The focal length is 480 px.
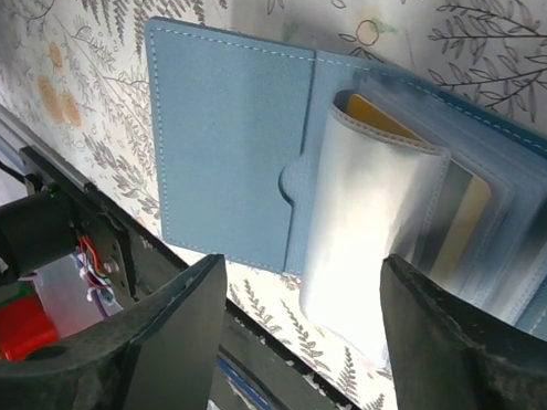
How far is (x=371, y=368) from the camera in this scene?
217 mm

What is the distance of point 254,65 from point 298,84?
0.62 inches

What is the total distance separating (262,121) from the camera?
0.169 metres

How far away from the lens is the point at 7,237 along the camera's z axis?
1.314 ft

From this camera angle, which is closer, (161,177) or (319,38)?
(319,38)

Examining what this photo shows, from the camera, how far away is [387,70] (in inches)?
5.80

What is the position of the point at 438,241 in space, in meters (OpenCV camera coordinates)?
(0.047, 0.010, 0.134)

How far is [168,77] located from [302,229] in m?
0.077

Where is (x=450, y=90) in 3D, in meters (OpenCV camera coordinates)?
(0.052, -0.034, 0.137)

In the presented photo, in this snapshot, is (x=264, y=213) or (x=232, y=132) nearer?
(x=232, y=132)

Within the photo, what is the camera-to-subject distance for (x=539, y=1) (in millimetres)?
110

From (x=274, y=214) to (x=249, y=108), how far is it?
0.154ft

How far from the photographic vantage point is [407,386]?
0.358 ft

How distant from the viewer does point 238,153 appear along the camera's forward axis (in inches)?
7.10

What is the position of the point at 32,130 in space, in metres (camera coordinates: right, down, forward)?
(-0.229, -0.071, 0.468)

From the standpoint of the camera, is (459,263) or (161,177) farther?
(161,177)

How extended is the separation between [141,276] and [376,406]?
234 millimetres

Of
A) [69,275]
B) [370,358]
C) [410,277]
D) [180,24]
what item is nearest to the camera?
[410,277]

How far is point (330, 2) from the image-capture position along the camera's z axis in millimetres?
156

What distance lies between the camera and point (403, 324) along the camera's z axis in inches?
4.42

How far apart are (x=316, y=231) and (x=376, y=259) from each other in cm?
2.4

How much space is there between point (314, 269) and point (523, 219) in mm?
78

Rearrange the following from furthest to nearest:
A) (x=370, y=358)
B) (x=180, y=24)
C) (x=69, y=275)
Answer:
(x=69, y=275)
(x=370, y=358)
(x=180, y=24)
